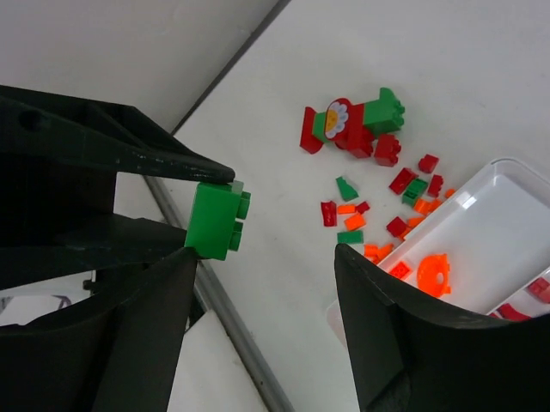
How far must I push the gripper forward so the fingertips line up with the small green lego @ (348, 193)? Roughly is fine. Answer: The small green lego @ (348, 193) is 22 centimetres ahead.
Find the left/right offset of the small green lego @ (348, 193) relative to the tips of the gripper. Roughly is fine. Answer: Estimate: 10 centimetres to the right.
gap between jaw tips and the small green square brick @ (357, 236)? Roughly is fine. Answer: About 30 centimetres from the small green square brick @ (357, 236).
